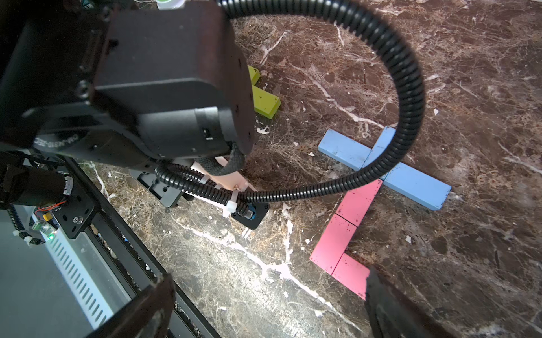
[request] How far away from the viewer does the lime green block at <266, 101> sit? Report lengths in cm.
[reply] 29.5 cm.
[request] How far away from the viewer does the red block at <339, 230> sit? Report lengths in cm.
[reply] 22.7 cm.
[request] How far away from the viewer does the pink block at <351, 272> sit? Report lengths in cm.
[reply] 21.4 cm.
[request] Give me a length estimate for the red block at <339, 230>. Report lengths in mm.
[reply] 59 mm.
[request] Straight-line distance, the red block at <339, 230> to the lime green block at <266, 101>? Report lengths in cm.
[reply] 20.2 cm.
